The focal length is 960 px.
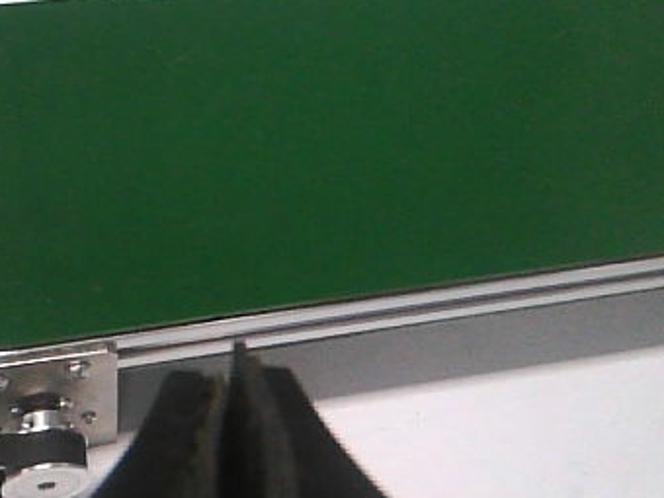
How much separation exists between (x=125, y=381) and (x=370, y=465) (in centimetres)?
9.3

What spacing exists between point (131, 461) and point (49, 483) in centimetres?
21.6

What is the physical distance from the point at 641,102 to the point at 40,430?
0.244m

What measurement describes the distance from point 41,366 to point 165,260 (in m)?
0.050

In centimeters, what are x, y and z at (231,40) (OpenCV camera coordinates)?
(-3.8, -7.9, 35.9)

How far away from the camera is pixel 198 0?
14.49 inches

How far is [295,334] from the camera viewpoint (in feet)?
1.021

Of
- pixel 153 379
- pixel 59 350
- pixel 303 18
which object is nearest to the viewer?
pixel 59 350

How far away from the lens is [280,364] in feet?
1.192

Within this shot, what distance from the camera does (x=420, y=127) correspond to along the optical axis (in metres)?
0.348

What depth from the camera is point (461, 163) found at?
0.341m

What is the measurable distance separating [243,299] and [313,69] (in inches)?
4.07

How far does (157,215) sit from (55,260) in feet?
0.119

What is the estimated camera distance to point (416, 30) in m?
0.375

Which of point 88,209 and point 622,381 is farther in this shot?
point 622,381

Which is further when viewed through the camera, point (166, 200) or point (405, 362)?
point (405, 362)

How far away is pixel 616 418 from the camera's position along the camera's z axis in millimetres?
373

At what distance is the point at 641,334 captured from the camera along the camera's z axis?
0.396m

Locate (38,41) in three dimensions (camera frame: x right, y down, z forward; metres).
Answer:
(-0.109, -0.077, 0.346)

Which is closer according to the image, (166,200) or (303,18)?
(166,200)

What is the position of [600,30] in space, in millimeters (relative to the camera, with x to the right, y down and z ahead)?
(104, -86, 388)

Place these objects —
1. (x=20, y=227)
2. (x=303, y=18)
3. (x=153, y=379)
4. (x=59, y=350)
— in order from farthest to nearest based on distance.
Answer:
(x=303, y=18) > (x=153, y=379) > (x=20, y=227) > (x=59, y=350)

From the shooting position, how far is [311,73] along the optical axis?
35.5cm
